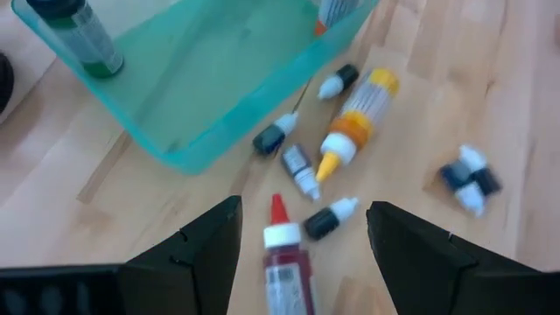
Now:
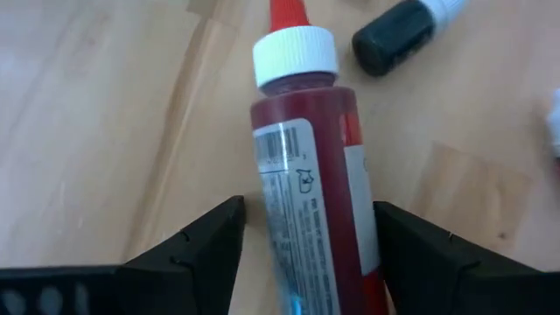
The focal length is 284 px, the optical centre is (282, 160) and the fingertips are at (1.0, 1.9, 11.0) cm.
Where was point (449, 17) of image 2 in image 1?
[345, 217]
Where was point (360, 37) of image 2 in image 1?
[308, 224]
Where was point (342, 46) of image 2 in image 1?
[301, 227]
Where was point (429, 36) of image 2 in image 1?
[337, 226]
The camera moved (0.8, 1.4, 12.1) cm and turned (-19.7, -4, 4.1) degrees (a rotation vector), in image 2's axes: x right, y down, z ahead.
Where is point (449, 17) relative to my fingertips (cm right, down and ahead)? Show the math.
Same point in image 1: (345, 217)
Lens distortion: small
With the camera's turn undone = (345, 217) rotated by (19.7, 4, -4.1) degrees = (366, 113)
Parallax in y = 113 - 17 = 96 px
Pixels from centre = 113 - 160 = -47 px
Depth = (focal length × move down - pixels from centre × move ahead) / parallax = (284 × 1.4 - (-47) × 12.1) / 96 = (397.6 - (-568.7)) / 96 = 966.3 / 96 = 10.1 cm
Right of the camera = (x - centre x) × depth / focal length = (449 - 282) × 10.1 / 284 = 5.9 cm
Down from the camera = (y - centre y) × depth / focal length = (17 - 160) × 10.1 / 284 = -5.1 cm
Offset = (right, down, depth) - fingertips = (5.9, -5.1, 10.1) - (1.0, 1.9, 11.0) = (4.9, -7.0, -0.9) cm
Between the fingers? no
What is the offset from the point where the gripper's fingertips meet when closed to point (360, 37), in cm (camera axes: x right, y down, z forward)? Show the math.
Same point in image 1: (308, 224)
Lens distortion: small
With the camera's turn undone = (308, 224) rotated by (19.7, 4, -4.1) degrees = (329, 123)
Parallax in y = 123 - 37 = 86 px
Pixels from centre = 123 - 160 = -37 px
Depth = (focal length × move down - pixels from centre × move ahead) / parallax = (284 × 1.4 - (-37) × 12.1) / 86 = (397.6 - (-447.7)) / 86 = 845.3 / 86 = 9.8 cm
Right of the camera = (x - centre x) × depth / focal length = (360 - 282) × 9.8 / 284 = 2.7 cm
Down from the camera = (y - centre y) × depth / focal length = (37 - 160) × 9.8 / 284 = -4.2 cm
Offset = (right, down, depth) - fingertips = (2.7, -4.2, 9.8) - (1.0, 1.9, 11.0) = (1.7, -6.1, -1.2) cm
Between the fingers? no
